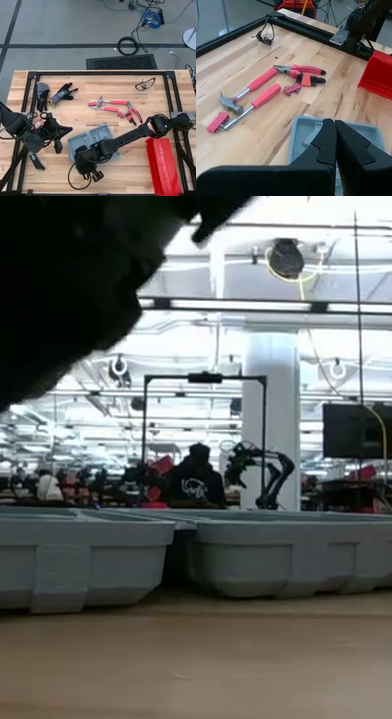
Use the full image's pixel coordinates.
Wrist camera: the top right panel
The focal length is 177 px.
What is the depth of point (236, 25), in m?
2.23
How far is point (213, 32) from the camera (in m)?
2.02
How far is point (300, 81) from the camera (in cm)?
50.6
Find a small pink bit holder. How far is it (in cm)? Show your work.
Position in the image: (218, 122)
Edges: (209, 131), (227, 113)
Size in the image = √((227 − 209)² + (131 − 113)²) = 25 px
True size ≈ 5.1 cm
Depth = focal length × true size ÷ size in the image = 177 × 5.1 ÷ 25 = 36.1 cm
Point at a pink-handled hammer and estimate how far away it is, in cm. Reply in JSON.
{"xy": [245, 91], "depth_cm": 44.0}
